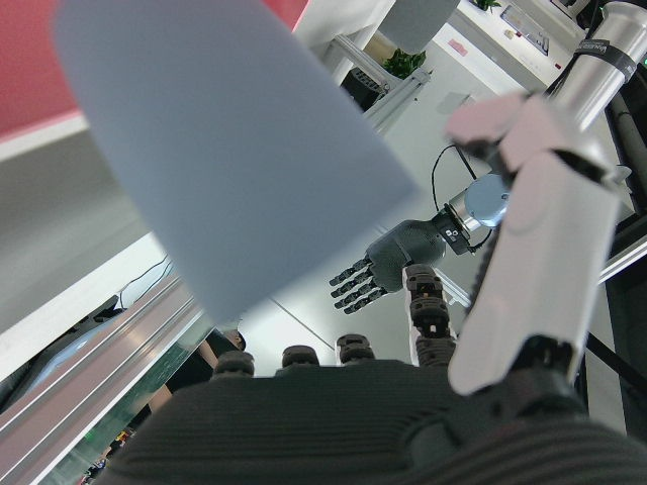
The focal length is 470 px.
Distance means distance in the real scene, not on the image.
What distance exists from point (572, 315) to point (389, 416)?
0.045 meters

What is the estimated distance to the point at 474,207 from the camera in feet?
2.284

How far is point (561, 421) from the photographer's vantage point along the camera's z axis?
0.080 meters

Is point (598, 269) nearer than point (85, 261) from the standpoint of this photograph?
Yes

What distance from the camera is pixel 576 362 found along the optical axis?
0.327 feet

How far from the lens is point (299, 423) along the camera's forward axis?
9.5 centimetres

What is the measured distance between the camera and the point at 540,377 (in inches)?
3.61

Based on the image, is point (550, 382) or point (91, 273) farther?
point (91, 273)

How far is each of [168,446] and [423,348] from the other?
11.9cm

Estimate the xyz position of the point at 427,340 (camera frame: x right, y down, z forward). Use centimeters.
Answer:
(4.2, 3.9, 19.2)

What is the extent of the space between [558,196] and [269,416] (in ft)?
0.258

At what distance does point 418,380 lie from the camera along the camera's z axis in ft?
0.357

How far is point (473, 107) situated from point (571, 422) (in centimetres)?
14.6

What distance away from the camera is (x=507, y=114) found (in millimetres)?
170

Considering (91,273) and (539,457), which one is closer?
(539,457)

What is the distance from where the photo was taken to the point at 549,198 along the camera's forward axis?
4.10 inches

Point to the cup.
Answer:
[223,152]

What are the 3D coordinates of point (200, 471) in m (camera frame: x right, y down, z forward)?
(-0.023, 0.042, 0.087)
